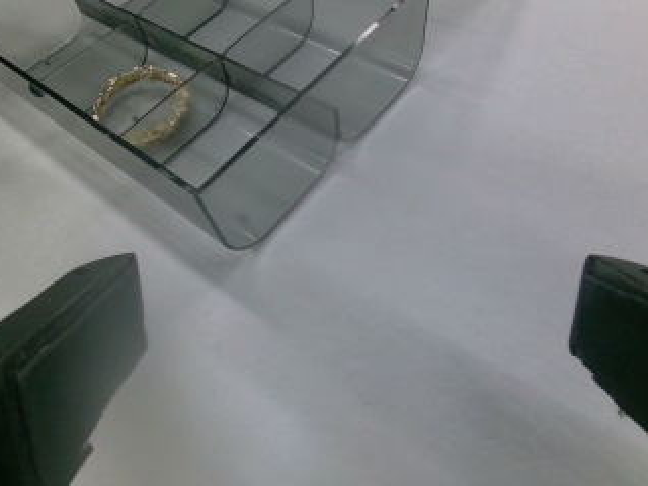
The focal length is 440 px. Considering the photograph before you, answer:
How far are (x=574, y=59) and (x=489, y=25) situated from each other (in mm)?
42

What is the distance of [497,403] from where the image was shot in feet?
0.415

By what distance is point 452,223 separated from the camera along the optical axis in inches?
6.21

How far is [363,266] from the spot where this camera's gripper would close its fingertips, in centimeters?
4.1

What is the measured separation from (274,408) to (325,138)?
0.305 feet

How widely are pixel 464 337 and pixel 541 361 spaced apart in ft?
0.074

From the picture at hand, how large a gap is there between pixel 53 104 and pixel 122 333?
119mm

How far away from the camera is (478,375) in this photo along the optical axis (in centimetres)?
13.1

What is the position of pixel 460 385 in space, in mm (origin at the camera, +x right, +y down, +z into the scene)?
(40, 42, 130)

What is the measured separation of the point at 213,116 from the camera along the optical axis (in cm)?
19.4

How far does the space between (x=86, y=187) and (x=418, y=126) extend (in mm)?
143

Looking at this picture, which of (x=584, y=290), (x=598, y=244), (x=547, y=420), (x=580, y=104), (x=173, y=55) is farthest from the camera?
(x=173, y=55)

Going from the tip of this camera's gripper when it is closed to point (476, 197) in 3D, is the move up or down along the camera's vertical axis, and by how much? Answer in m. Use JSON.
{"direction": "up", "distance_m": 0.023}

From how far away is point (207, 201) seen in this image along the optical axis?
123 millimetres

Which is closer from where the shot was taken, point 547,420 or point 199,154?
point 547,420

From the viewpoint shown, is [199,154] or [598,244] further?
[199,154]

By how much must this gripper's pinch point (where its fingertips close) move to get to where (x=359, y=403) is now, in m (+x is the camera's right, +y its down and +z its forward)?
(0.003, 0.041, 0.018)

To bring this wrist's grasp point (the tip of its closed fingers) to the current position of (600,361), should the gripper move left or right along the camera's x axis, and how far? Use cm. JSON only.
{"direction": "right", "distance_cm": 4.4}

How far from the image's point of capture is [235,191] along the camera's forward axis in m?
0.132

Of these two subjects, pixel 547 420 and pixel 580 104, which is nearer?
pixel 547 420

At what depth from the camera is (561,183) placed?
16.1 cm

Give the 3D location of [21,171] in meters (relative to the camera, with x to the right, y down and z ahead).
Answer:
(-0.137, -0.032, 0.195)

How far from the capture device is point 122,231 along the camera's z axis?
17.2cm

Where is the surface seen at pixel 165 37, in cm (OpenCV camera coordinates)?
(-7.4, -9.5, 20.2)

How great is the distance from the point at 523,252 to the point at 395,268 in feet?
0.141

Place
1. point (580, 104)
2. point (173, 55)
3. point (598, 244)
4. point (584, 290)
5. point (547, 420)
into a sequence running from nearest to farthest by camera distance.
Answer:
point (584, 290) → point (547, 420) → point (598, 244) → point (580, 104) → point (173, 55)

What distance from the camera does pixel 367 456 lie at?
0.123 meters
